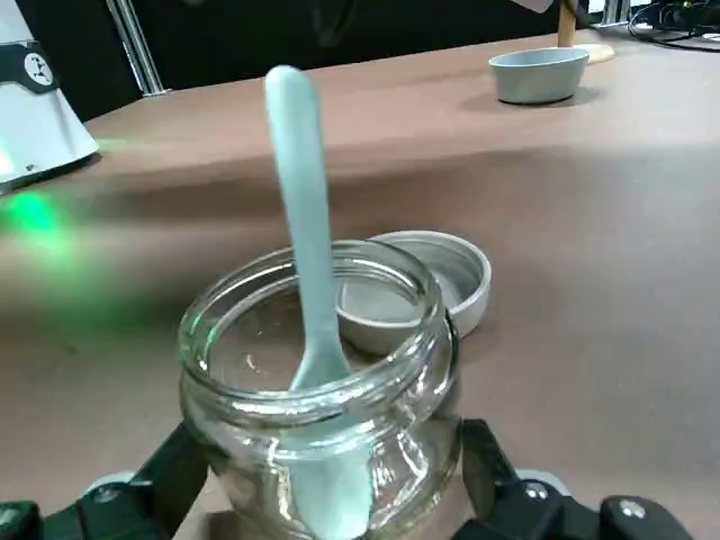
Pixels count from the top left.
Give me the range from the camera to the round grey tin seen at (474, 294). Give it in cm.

19.6 cm

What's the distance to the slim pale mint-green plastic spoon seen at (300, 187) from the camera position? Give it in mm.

106 mm

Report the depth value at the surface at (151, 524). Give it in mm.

80 mm

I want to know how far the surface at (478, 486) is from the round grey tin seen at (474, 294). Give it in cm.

9.4 cm

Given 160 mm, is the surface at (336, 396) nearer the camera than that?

Yes

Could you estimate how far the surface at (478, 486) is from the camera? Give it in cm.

11.8 cm

